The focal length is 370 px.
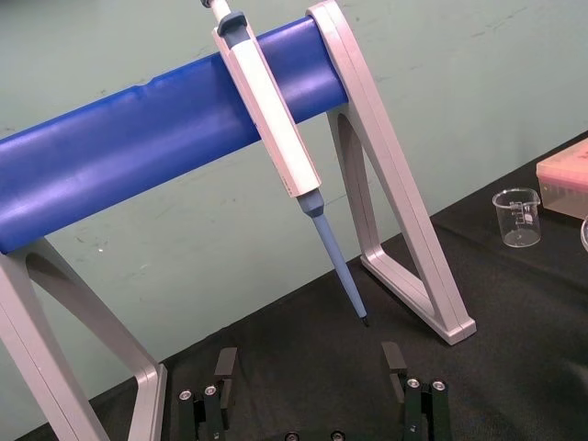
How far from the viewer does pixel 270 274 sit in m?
0.718

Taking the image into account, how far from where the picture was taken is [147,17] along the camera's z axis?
0.562 m

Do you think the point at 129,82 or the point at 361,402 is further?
the point at 129,82

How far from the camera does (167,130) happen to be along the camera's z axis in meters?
0.256

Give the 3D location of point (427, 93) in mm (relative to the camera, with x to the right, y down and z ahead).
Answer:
(260, -254, 723)

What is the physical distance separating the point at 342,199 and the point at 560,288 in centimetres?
46.5

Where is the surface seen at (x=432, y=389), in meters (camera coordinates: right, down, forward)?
(0.050, 0.062, 0.133)

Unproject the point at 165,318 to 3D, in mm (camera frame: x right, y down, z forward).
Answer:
(-249, 185, 688)

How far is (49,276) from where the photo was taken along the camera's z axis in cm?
29.3

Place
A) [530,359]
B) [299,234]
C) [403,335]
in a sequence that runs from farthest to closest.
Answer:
[299,234] → [403,335] → [530,359]

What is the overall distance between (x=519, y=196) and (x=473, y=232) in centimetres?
7.0

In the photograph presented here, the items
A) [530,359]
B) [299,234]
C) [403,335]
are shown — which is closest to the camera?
[530,359]

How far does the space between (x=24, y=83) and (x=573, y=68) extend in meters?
1.071

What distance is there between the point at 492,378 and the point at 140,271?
58.3 centimetres

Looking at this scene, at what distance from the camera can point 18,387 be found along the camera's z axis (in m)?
0.653

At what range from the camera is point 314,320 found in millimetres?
364

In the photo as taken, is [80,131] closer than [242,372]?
Yes

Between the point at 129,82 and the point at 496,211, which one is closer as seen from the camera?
the point at 496,211

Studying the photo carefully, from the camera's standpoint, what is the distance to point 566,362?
224mm

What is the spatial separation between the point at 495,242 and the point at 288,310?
0.219m

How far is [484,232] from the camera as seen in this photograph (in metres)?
0.367

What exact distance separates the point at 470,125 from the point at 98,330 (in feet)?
2.531

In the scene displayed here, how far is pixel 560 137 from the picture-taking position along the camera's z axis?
2.830ft
